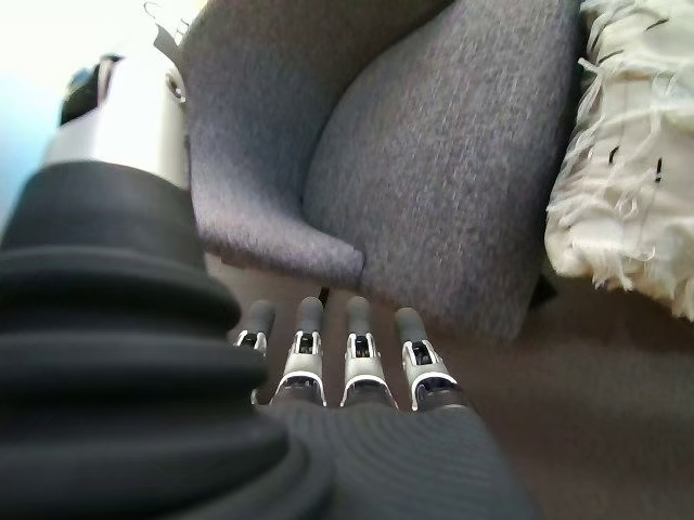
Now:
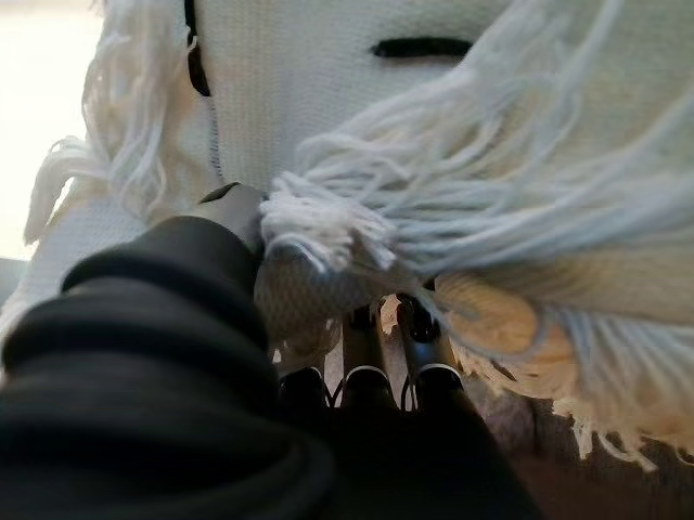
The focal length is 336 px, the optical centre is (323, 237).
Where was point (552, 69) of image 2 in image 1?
out of view
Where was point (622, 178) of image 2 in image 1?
out of view
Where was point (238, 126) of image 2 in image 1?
out of view
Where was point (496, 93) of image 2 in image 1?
out of view
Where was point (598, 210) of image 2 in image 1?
out of view
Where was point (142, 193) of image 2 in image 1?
out of view
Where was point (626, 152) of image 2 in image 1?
out of view
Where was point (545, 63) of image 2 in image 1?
out of view
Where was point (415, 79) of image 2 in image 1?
out of view
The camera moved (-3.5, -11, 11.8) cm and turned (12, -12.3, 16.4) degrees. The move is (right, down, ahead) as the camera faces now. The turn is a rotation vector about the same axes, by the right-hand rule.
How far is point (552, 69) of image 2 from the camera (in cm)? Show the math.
In image 1: out of view, so can't triangulate
Depth ≈ 7.9 cm
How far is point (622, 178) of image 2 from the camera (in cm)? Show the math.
In image 1: out of view, so can't triangulate
Depth ≈ 7.7 cm
